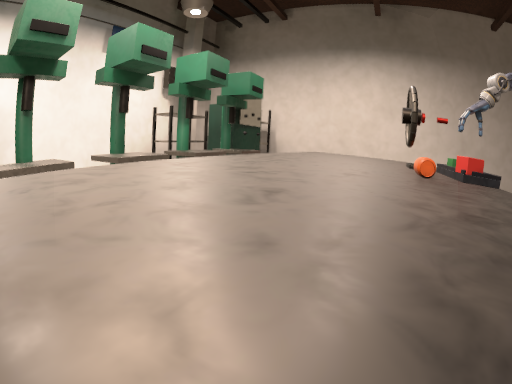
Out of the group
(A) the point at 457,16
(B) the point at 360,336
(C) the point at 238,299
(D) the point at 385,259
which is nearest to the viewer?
(B) the point at 360,336

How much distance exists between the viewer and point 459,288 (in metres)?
0.104

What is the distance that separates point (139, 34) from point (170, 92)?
1.060m

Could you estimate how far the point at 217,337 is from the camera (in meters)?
0.080

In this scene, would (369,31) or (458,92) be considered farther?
(369,31)

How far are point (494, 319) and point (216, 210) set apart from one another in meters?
0.229

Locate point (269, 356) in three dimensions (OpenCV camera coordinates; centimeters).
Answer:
(0.4, 5.4, 7.2)

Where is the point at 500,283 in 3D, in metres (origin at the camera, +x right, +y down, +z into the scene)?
(0.150, 0.056, 0.099)

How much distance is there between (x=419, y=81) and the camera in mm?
4520

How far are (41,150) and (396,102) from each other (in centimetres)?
700.3

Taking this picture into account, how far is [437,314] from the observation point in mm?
86

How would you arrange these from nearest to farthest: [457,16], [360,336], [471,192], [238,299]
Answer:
[360,336], [238,299], [471,192], [457,16]

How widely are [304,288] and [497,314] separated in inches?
4.06

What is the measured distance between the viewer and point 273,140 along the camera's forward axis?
6.389 metres

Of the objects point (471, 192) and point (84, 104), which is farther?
point (84, 104)

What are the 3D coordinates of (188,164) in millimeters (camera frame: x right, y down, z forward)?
(-172, -70, 636)

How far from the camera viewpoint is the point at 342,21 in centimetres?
502.8

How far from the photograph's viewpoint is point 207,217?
0.714ft

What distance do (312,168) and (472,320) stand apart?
2.097 feet

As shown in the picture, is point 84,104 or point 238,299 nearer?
point 238,299

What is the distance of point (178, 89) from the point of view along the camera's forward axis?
2.728 meters

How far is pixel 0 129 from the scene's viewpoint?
245.3 cm

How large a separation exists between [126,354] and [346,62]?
20.887 ft
